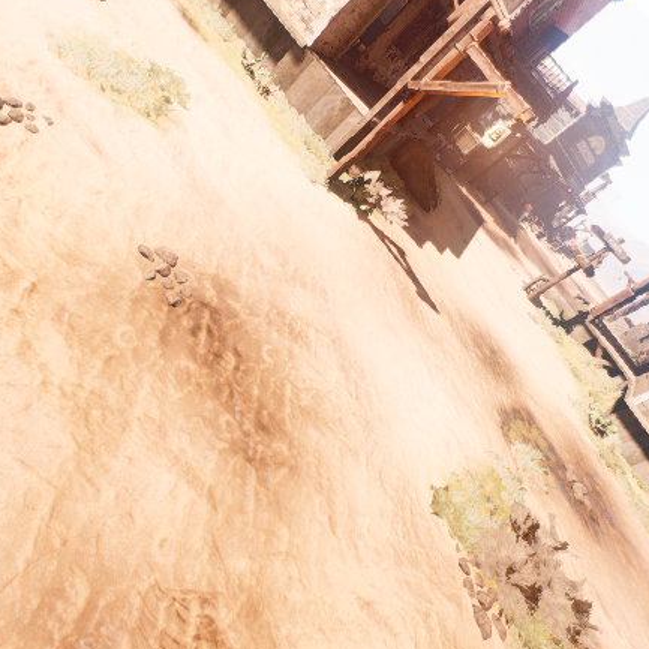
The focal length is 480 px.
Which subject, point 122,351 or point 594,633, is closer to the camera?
point 122,351

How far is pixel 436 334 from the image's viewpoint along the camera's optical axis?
8.01 metres

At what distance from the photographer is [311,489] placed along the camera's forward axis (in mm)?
3880

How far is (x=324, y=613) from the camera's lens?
329 centimetres

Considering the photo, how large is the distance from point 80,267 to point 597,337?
17791 millimetres

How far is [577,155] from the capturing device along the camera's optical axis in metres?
36.9

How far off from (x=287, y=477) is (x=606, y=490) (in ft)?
29.8

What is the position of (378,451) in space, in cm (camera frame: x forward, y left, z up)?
(484, -54, -125)

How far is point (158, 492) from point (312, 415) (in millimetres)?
1736

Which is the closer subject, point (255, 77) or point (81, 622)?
point (81, 622)

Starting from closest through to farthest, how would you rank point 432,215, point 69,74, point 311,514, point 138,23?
point 311,514, point 69,74, point 138,23, point 432,215

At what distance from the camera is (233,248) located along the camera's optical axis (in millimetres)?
5002

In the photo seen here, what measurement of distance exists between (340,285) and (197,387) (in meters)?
3.17

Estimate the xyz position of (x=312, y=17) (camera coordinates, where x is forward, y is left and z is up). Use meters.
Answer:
(8.55, 0.22, 5.69)

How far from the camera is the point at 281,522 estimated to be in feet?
11.4

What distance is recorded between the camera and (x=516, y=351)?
1129 centimetres

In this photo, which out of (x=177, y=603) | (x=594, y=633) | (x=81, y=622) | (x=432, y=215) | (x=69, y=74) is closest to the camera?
(x=81, y=622)

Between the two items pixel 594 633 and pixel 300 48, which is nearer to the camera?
pixel 594 633

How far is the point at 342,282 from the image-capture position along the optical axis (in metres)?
6.48

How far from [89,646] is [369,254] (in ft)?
21.1

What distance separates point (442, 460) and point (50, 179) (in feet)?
16.1

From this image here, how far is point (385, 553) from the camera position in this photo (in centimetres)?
408

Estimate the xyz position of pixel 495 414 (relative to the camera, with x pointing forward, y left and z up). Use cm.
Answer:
(790, -278, -144)
